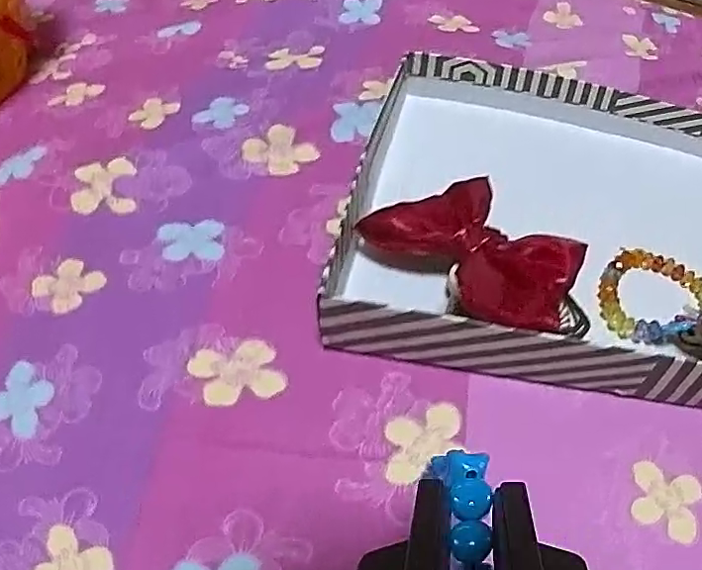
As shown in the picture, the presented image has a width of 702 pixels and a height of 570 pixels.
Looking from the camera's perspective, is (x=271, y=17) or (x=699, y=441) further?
(x=271, y=17)

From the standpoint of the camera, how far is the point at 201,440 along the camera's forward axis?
248 millimetres

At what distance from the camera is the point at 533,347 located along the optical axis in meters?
0.244

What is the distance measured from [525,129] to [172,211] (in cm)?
23.4

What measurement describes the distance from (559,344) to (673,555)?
4.03 inches

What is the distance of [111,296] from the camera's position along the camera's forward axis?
302 mm

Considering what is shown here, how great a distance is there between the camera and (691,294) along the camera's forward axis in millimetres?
301

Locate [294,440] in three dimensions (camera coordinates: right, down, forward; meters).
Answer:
(-0.025, 0.064, 0.247)

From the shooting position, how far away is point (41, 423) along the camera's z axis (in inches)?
9.95

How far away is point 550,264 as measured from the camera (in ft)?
0.894

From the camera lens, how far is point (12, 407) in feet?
0.847

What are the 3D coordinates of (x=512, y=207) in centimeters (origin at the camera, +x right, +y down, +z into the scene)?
(9.2, -4.6, 34.2)

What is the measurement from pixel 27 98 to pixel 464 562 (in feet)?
1.628

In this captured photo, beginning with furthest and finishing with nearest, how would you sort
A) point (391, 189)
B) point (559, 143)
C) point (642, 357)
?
point (559, 143) → point (391, 189) → point (642, 357)

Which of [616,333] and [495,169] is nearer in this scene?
[616,333]

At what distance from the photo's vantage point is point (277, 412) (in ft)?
0.844

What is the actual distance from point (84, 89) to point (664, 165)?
1.459 ft

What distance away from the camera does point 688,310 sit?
29.1 cm

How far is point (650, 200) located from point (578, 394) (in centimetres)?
16.5

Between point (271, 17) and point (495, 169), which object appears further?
point (271, 17)

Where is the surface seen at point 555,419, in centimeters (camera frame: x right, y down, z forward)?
(9.0, 5.9, 25.3)

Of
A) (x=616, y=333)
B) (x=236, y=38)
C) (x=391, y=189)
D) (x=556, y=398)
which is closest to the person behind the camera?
(x=556, y=398)

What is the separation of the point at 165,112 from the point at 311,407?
265mm
